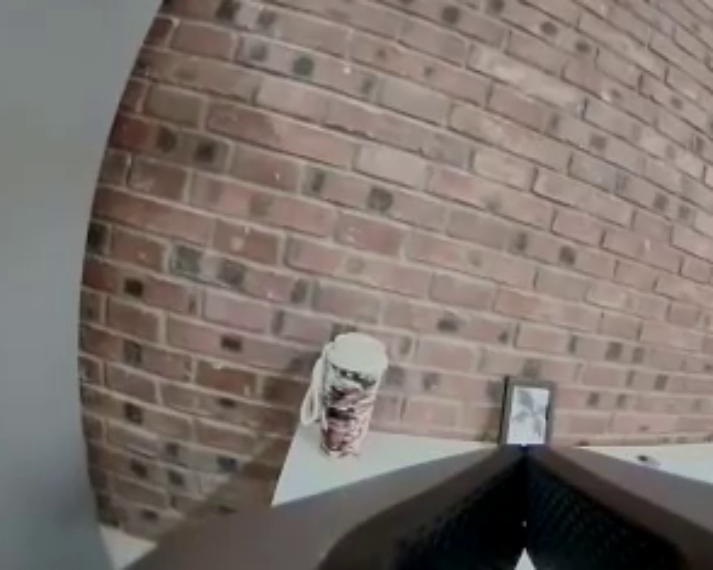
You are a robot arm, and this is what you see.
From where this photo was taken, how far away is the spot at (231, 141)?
Depth: 58.2 centimeters.
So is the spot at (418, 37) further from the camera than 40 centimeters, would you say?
Yes.
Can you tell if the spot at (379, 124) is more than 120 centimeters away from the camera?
No.
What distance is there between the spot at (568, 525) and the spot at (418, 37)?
Around 65.9 centimeters, point to point.
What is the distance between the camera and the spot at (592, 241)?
57.9 centimeters, roughly.
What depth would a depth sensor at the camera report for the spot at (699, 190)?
It's 54.4 centimeters away.
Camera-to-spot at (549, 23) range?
51.4 centimeters from the camera.
